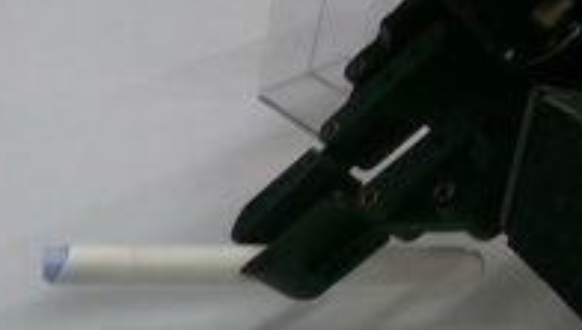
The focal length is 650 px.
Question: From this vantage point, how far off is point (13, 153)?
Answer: ~0.28 meters.

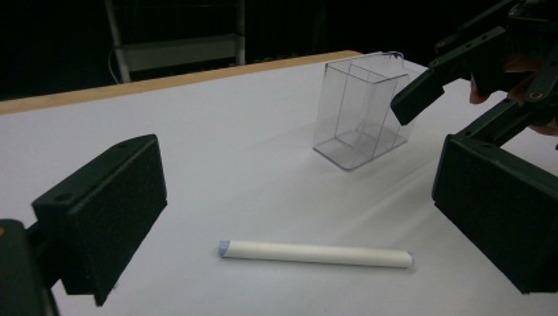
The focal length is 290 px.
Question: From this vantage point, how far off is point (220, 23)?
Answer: ~1.98 meters.

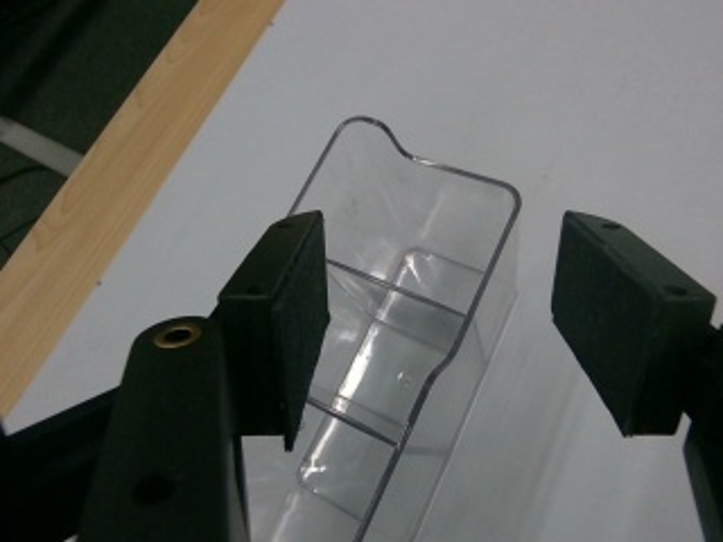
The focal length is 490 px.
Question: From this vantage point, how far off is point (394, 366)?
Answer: ~0.24 meters.

